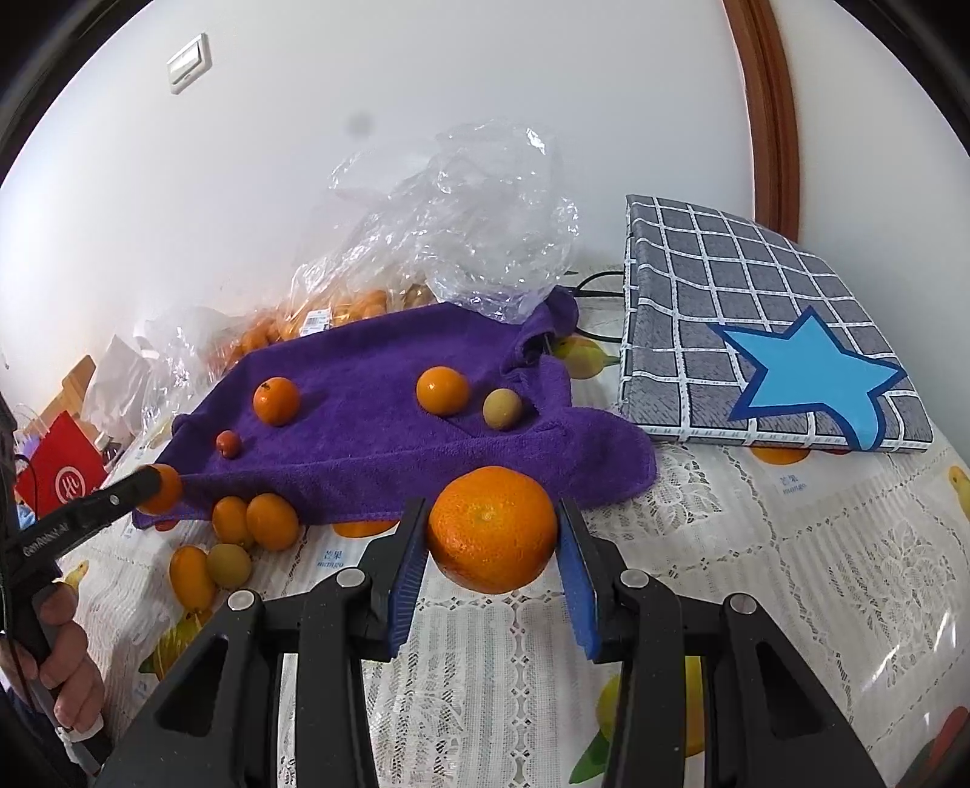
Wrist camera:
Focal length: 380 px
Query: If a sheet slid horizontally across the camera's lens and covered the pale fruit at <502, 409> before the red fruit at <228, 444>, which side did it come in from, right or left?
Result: right
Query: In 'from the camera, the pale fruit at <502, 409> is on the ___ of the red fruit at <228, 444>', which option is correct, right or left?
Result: right
